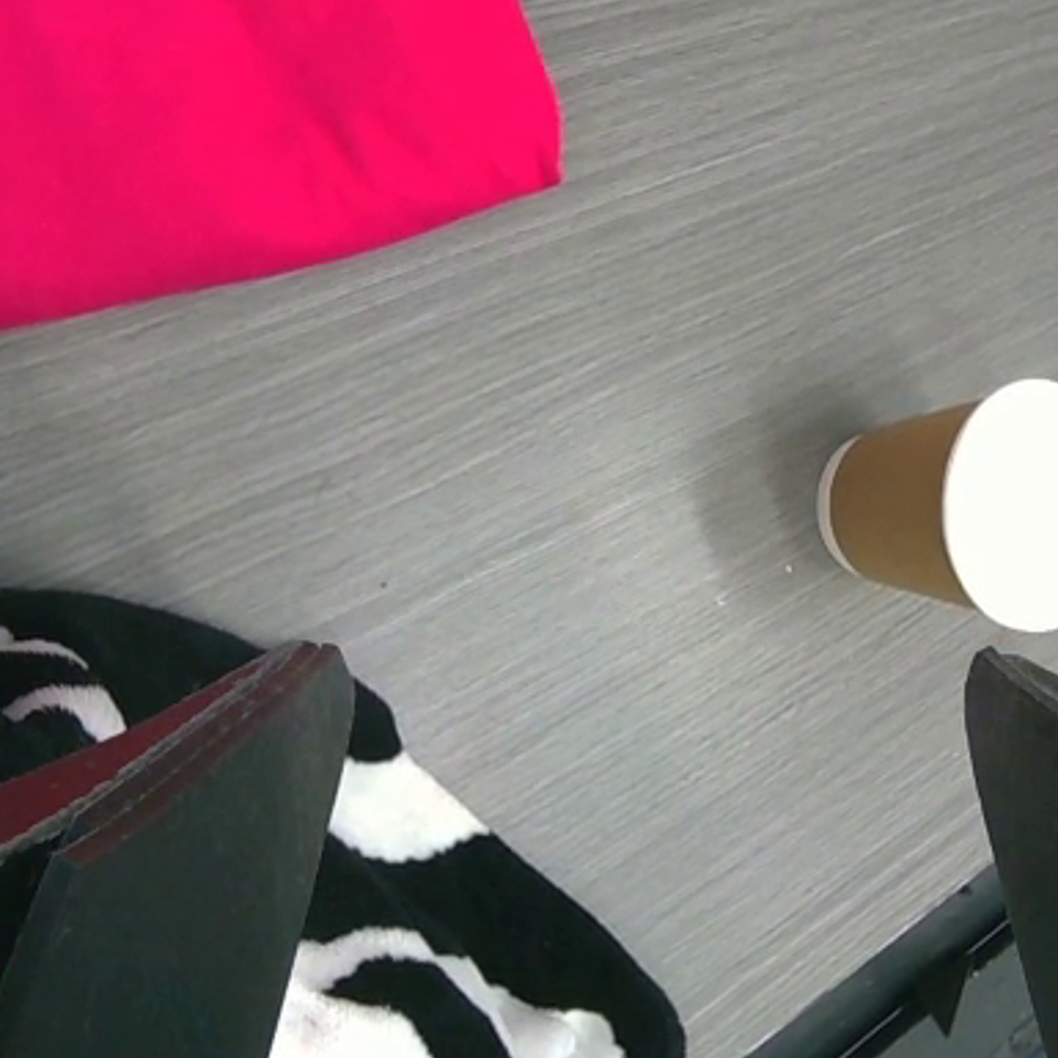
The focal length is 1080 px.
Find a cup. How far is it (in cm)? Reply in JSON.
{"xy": [990, 507], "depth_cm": 36.4}
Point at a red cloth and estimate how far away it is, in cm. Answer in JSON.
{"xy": [92, 86], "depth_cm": 29.5}
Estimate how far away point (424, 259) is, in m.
0.363
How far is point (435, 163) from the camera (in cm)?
34.3
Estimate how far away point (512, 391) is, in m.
0.379
